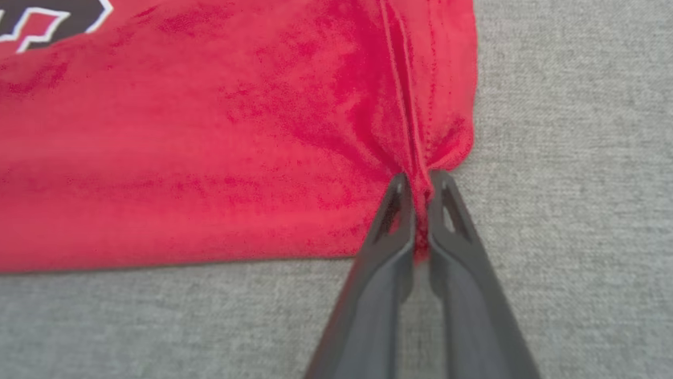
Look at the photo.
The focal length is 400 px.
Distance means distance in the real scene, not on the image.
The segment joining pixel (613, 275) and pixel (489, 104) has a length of 5.8cm.
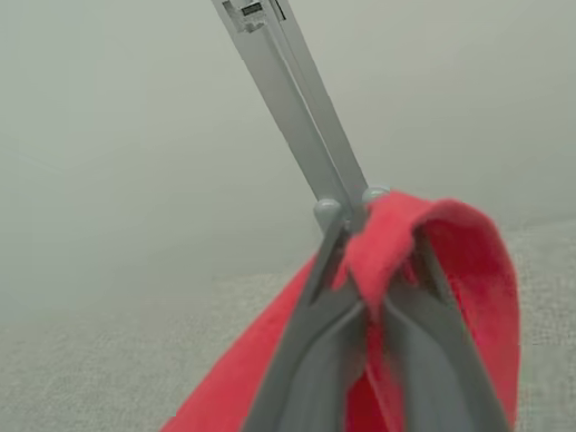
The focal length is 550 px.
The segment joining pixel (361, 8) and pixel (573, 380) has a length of 41.0cm.
